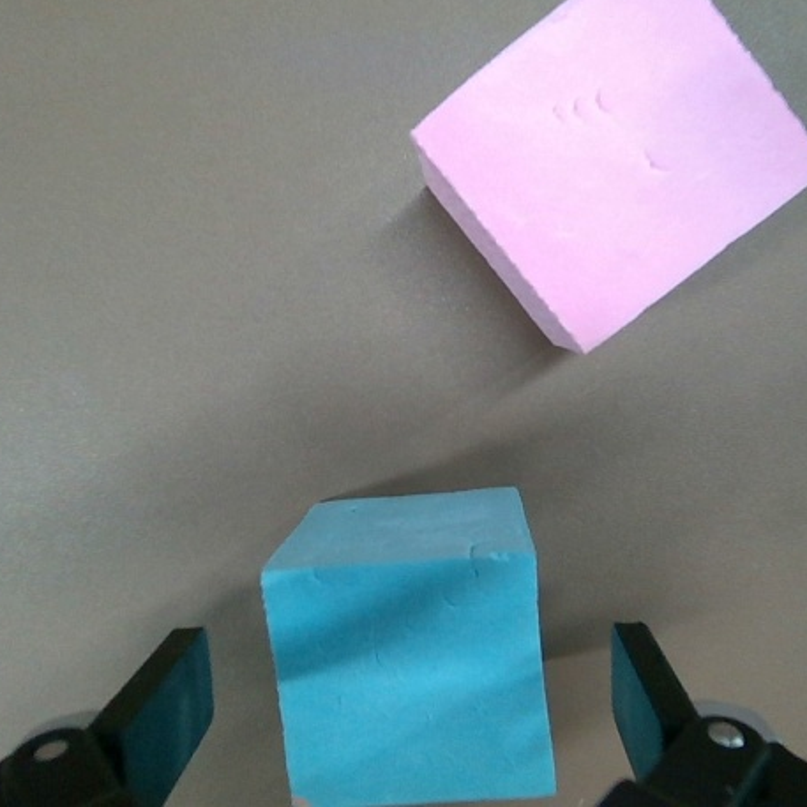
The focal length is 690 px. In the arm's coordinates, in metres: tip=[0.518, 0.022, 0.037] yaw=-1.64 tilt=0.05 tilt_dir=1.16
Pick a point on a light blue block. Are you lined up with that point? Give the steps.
Light blue block: at (410, 666)
Going straight down, the gripper lands at: (412, 634)
Gap right in the picture ≈ 0.001 m
Gap up in the picture ≈ 0.000 m
Picture right, in the arm's axes = (cos(yaw), sin(yaw)) = (cos(-1.64), sin(-1.64)) = (-0.069, -0.998)
Picture up, in the arm's axes = (-sin(yaw), cos(yaw)) = (0.998, -0.069)
Move = gap right × picture right + gap up × picture up = 0.001 × (-0.069, -0.998) + 0.000 × (0.998, -0.069) = (0.000, -0.001) m
Goal = tip + move = (0.518, 0.022) + (0.000, -0.001) = (0.518, 0.021) m
Length of the move = √(0.000² + (-0.001)²) = 0.001 m
Lined up (within 0.02 m)? 0.001 < 0.02, so yes
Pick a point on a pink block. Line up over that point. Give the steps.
Pink block: at (618, 168)
Going straight down, the gripper lands at: (412, 634)
Gap right in the picture ≈ 0.046 m
Gap up in the picture ≈ 0.105 m
Picture right, in the arm's axes = (cos(yaw), sin(yaw)) = (cos(-1.64), sin(-1.64)) = (-0.069, -0.998)
Picture up, in the arm's axes = (-sin(yaw), cos(yaw)) = (0.998, -0.069)
Move = gap right × picture right + gap up × picture up = 0.046 × (-0.069, -0.998) + 0.105 × (0.998, -0.069) = (0.102, -0.053) m
Goal = tip + move = (0.518, 0.022) + (0.102, -0.053) = (0.620, -0.031) m
Length of the move = √(0.102² + (-0.053)²) = 0.115 m
Lined up to begin with (within 0.02 m)? 0.115 ≥ 0.02, so no
